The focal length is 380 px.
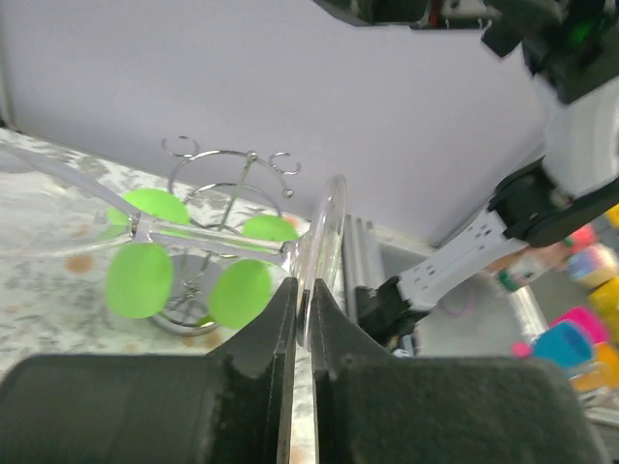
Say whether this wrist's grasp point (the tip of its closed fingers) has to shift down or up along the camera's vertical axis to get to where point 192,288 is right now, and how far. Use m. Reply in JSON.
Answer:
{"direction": "down", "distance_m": 0.065}

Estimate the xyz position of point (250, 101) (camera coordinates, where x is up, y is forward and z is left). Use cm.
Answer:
(26.0, 71.8, 11.7)

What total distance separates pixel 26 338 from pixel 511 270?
1.006 metres

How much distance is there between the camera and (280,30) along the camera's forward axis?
2.058 feet

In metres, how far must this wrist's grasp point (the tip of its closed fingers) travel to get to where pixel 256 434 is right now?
0.094

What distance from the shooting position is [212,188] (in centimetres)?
83.4

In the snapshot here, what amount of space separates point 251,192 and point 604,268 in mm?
3416

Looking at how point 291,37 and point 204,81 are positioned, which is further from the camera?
point 204,81

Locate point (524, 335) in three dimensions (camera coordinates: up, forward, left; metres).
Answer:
(-0.248, 0.935, -0.534)

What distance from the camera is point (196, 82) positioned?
2.263 ft

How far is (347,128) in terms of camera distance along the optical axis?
0.762 metres

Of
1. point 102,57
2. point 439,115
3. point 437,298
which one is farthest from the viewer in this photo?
point 439,115

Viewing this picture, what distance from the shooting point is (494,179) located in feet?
2.836

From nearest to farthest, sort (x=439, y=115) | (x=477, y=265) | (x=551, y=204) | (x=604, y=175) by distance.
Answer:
(x=604, y=175), (x=551, y=204), (x=477, y=265), (x=439, y=115)

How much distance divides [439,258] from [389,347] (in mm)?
227

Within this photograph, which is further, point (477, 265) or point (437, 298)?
point (437, 298)

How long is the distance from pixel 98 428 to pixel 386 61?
72.9 cm

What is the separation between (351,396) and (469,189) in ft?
3.077

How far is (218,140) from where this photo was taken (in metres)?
0.779

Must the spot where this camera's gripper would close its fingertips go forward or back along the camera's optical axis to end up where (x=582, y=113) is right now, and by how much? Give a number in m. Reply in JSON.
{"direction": "forward", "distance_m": 0.190}

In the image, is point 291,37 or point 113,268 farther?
point 291,37

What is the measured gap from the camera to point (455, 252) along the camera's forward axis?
1.848 feet

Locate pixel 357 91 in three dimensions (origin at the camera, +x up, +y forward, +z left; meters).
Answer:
(0.274, 0.705, -0.085)

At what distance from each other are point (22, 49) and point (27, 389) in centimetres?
84.2

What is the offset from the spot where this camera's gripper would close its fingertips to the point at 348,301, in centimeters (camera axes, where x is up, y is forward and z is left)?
(-11.3, 62.7, -7.9)

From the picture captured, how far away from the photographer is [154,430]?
0.100 feet

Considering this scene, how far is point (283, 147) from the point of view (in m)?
0.793
